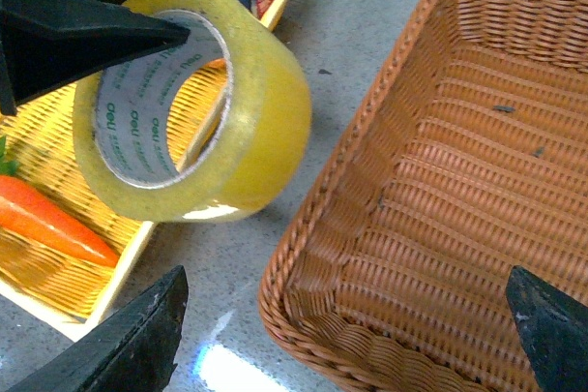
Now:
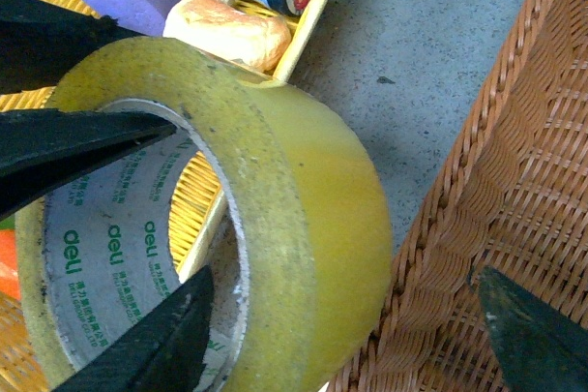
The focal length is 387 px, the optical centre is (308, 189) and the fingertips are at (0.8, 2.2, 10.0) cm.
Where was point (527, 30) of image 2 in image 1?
[413, 30]
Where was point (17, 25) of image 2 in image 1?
out of view
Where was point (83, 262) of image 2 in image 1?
[116, 126]
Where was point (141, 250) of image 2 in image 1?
[149, 134]
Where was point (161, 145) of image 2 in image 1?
[171, 61]
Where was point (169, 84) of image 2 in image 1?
out of view
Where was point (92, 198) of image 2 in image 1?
[125, 87]
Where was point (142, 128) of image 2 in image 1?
[171, 29]
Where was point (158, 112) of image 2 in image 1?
[183, 17]
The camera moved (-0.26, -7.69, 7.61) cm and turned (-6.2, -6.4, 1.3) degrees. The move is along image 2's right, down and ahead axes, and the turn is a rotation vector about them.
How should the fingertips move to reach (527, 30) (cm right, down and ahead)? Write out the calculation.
Match in image 1: (413, 30)
Lens distortion: small
Without the rotation = (413, 30) rotated by (6.2, 6.4, -1.3) degrees = (464, -32)
Disparity in x = 464 − 527 = -63 px
Pixels from centre = 464 − 308 = 156 px
Depth = (focal length × move right − pixels from centre × move ahead) / disparity = (387 × (-0.26) − 156 × 7.61) / (-63) = (-100.62 − 1187.16) / (-63) = -1287.78 / (-63) = 20.4 cm
Right of the camera ≈ 11.7 cm
Down from the camera ≈ -8.5 cm
From the fingertips = (right, down, depth) − fingertips = (11.7, -8.5, 20.4) − (0.8, 2.2, 10.0) = (10.9, -10.7, 10.4) cm
Between the fingers? no
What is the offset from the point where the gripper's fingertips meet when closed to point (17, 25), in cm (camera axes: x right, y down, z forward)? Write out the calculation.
Match in image 1: out of view, so can't triangulate
Estimated depth ≈ 9.2 cm
Right of the camera = (x − centre x) × depth / focal length = (17 − 308) × 9.2 / 387 = -6.9 cm
Down from the camera = (y − centre y) × depth / focal length = (25 − 189) × 9.2 / 387 = -3.9 cm
From the fingertips = (right, down, depth) − fingertips = (-6.9, -3.9, 9.2) − (0.8, 2.2, 10.0) = (-7.7, -6.1, -0.8) cm
Between the fingers? no
